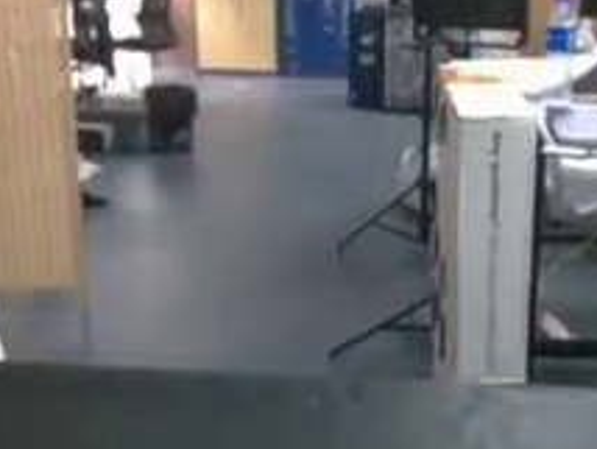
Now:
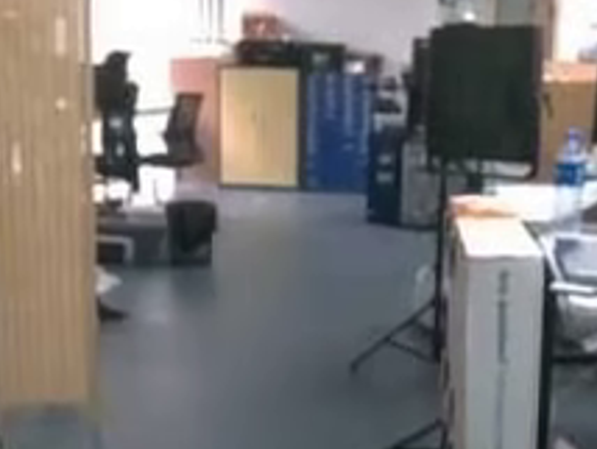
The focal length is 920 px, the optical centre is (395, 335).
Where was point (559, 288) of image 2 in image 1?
[550, 151]
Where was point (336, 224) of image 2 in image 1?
[318, 109]
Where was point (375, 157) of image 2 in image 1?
[356, 38]
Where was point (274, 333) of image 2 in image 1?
[260, 217]
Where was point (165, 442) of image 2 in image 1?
[156, 325]
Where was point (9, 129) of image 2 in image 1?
out of view
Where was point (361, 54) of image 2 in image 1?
out of view
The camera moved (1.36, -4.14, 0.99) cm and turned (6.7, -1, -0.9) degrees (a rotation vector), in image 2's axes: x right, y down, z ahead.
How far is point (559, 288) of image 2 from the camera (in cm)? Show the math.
Same point in image 1: (550, 151)
Lens distortion: small
Without the rotation = (550, 151) rotated by (-6.7, 1, 0.9) degrees = (566, 263)
Parallax in y = 263 - 288 = -25 px
Pixels from centre = 263 - 335 = -72 px
Depth = (focal length · move down - pixels from centre · move ahead) / parallax = (920 · (-4.14) - (-72) · 0.99) / (-25) = (-3808.8 - (-71.28)) / (-25) = -3737.52 / (-25) = 149.5 cm
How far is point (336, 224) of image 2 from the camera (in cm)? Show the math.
Same point in image 1: (318, 109)
Lens distortion: small
Without the rotation = (318, 109) rotated by (-6.7, 1, 0.9) degrees = (338, 220)
Parallax in y = 220 - 224 = -4 px, too small to triangulate
Estimated depth ≈ 662.1 cm
